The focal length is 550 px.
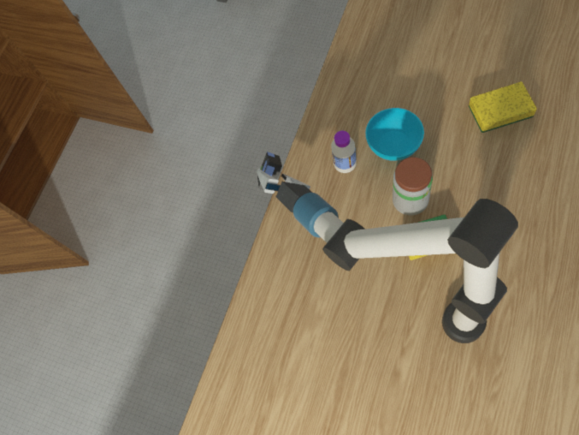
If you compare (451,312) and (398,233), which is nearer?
(398,233)

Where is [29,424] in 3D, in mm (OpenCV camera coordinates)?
(-784, 624, 1683)

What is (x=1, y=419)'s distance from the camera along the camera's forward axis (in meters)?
1.703

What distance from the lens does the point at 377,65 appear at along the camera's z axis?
48.42 inches

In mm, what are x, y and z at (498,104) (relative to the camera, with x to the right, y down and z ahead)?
(422, -227, 1110)

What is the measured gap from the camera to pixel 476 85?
3.842ft

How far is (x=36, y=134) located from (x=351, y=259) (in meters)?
1.683

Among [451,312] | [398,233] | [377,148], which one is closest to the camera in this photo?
[398,233]

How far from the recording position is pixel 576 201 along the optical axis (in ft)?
3.403

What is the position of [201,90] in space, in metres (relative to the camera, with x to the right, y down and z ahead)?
(-0.330, -0.476, 2.086)

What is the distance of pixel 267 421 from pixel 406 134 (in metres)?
0.625

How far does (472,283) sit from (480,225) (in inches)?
5.56

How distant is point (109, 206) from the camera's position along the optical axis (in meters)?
1.945

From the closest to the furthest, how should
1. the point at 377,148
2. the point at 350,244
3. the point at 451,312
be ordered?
the point at 350,244 → the point at 451,312 → the point at 377,148

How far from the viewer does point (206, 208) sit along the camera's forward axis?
188.3cm

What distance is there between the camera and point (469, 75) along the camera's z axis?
3.881ft

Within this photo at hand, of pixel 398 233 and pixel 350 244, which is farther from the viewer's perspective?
pixel 350 244

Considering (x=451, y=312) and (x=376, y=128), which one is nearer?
(x=451, y=312)

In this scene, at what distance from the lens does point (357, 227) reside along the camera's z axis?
2.775 ft

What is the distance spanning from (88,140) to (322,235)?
1.465 metres

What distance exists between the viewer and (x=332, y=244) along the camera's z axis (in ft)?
2.771

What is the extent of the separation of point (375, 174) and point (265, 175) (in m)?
0.250

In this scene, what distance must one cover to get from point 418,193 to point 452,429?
0.404 m
